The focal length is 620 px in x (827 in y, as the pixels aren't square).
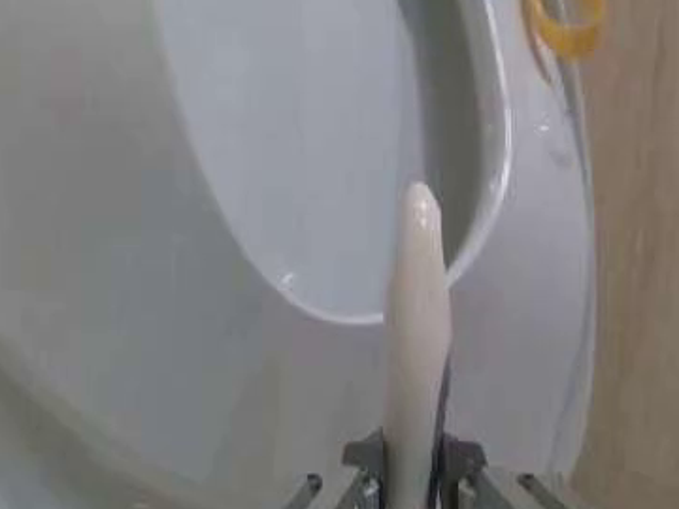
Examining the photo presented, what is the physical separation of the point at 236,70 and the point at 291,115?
1.37 inches

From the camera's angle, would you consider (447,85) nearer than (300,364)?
No

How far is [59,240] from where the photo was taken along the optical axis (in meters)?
0.210

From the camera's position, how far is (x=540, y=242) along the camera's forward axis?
34.8 cm

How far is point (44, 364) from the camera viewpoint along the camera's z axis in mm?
213

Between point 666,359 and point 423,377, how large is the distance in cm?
54.7

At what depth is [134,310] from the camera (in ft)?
0.729

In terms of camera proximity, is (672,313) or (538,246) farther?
(672,313)

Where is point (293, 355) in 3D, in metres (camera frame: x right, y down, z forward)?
(-0.019, 0.032, 0.259)

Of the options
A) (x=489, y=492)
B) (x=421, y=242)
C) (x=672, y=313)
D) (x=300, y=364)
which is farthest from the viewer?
(x=672, y=313)

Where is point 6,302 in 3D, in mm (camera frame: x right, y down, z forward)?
(-107, 12, 206)

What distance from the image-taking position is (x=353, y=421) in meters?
0.285

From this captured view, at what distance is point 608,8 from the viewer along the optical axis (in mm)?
788

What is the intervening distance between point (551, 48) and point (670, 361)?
14.29 inches

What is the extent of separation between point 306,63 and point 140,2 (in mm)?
150

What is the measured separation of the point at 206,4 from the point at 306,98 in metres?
0.065

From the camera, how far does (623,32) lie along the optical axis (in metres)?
0.759

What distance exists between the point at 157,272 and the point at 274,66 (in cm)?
14.5

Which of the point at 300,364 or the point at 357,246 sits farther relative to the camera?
the point at 357,246

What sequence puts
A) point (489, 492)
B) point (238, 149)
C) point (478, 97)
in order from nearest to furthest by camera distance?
point (489, 492)
point (238, 149)
point (478, 97)

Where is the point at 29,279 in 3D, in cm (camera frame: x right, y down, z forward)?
(-10.1, 0.6, 20.7)

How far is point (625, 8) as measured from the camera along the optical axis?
766 mm

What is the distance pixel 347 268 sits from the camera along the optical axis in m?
0.340
